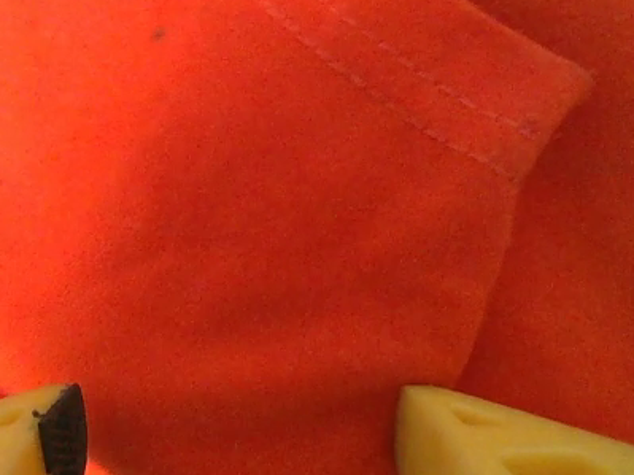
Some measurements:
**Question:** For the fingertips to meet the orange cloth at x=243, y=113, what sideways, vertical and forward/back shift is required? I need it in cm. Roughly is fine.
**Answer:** right by 0 cm, up by 4 cm, forward by 3 cm

